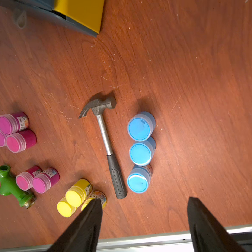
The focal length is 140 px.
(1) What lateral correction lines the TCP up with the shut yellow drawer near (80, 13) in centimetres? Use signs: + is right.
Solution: -7.0
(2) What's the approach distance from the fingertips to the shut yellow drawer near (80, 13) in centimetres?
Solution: 12.3
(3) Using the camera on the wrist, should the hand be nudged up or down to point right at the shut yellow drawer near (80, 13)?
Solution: up
